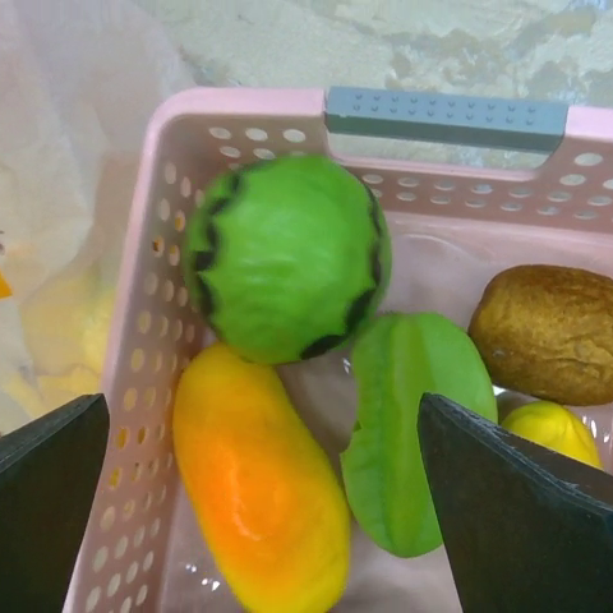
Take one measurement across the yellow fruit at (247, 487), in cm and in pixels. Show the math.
Physical span ≈ 5.6 cm
Opposite edges: (195, 511), (323, 454)
Span in the image = √((323 - 195)² + (511 - 454)²) = 140 px
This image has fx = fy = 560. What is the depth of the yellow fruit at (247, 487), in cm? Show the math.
Depth = focal length · physical span / span in the image = 560 · 5.6 / 140 = 22.4 cm
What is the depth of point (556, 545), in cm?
7.8
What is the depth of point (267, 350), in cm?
20.7
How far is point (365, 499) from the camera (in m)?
0.212
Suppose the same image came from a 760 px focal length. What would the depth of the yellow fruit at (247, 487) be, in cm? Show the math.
Depth = focal length · physical span / span in the image = 760 · 5.6 / 140 = 30.4 cm
